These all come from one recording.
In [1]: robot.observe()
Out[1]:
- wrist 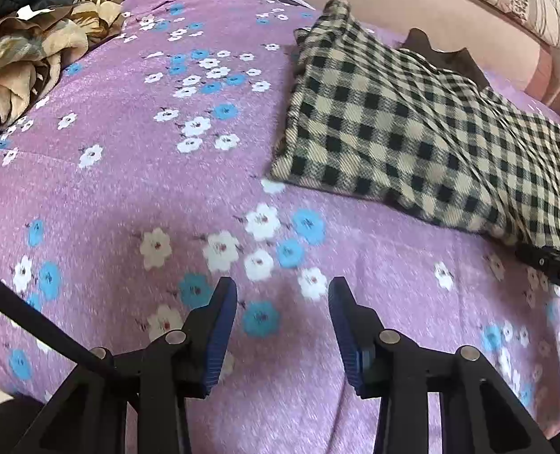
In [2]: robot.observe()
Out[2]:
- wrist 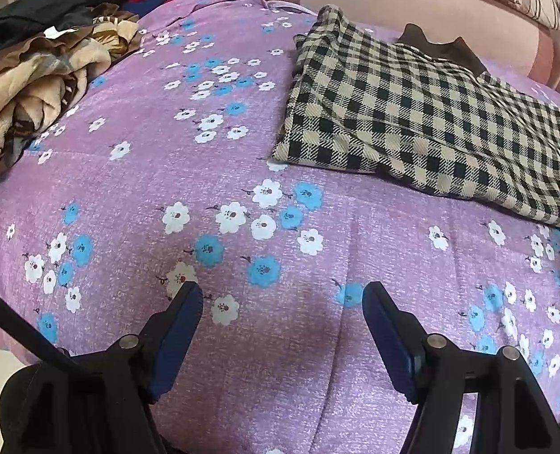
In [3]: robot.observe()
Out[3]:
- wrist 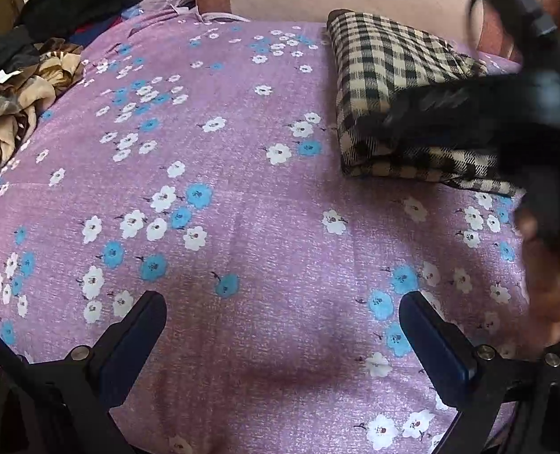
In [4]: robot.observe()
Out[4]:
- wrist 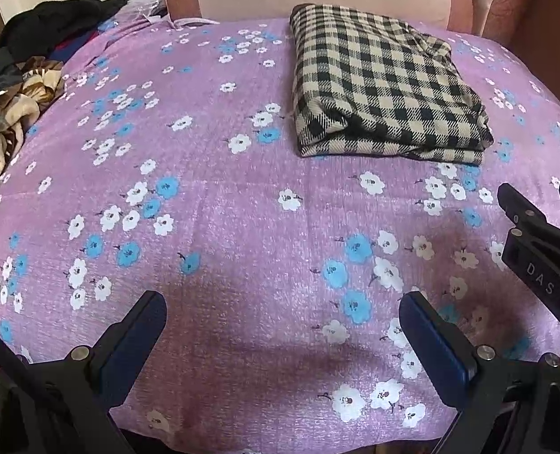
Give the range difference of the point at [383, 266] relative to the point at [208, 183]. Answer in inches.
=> -2.1
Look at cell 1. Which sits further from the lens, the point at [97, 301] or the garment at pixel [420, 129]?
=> garment at pixel [420, 129]
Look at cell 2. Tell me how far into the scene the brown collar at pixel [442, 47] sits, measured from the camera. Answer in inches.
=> 14.6
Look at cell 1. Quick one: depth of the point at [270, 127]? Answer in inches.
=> 9.4
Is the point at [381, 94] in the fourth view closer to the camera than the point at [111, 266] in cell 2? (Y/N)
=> N
